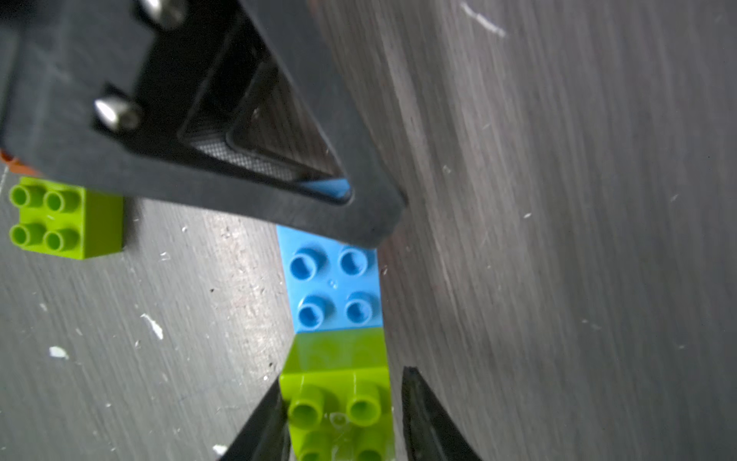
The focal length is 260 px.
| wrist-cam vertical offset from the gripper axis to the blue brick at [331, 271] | 4 cm up |
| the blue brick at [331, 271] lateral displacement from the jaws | 1 cm left |
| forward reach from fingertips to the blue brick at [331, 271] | 1 cm |
